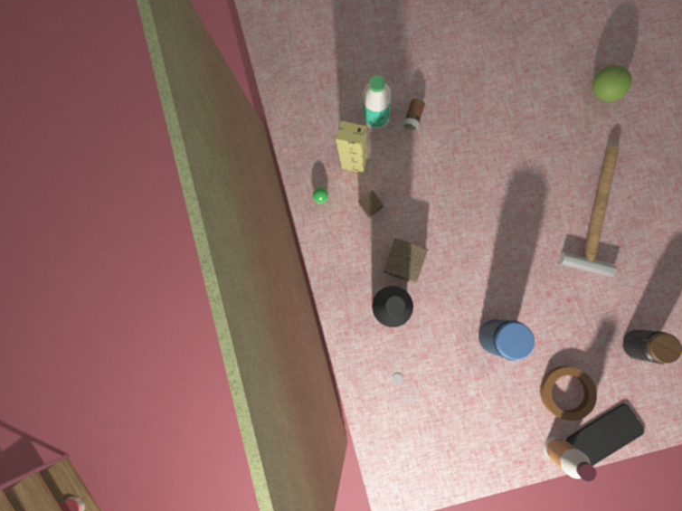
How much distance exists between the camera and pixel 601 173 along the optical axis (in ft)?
3.473

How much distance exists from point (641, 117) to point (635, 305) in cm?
42.0

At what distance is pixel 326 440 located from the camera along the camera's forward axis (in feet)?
4.465

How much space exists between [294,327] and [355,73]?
685 millimetres

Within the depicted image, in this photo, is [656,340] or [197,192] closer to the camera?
[197,192]

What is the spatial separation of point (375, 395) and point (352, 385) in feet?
0.180

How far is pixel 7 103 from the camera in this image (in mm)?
2062

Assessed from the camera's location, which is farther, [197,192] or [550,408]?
[550,408]

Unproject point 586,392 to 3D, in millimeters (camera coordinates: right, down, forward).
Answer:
(514, 287, 1004)

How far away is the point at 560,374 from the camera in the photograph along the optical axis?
3.282ft

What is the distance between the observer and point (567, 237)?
1.055 m

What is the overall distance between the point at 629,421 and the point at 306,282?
1181mm

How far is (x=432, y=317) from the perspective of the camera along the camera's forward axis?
41.53 inches

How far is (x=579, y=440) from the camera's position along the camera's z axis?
998mm

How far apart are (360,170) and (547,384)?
23.89 inches

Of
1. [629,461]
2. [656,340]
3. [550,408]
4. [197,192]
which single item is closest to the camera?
[197,192]

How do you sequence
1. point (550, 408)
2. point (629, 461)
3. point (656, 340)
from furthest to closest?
point (629, 461) > point (550, 408) > point (656, 340)

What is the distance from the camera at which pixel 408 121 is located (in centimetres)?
107.7

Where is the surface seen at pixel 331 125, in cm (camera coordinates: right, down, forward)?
(-2.2, -30.2, 112.1)

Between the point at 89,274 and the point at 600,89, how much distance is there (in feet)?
6.120

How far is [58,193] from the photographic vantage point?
200.0cm

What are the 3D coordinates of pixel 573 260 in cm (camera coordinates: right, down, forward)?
(49.4, 0.9, 102.3)
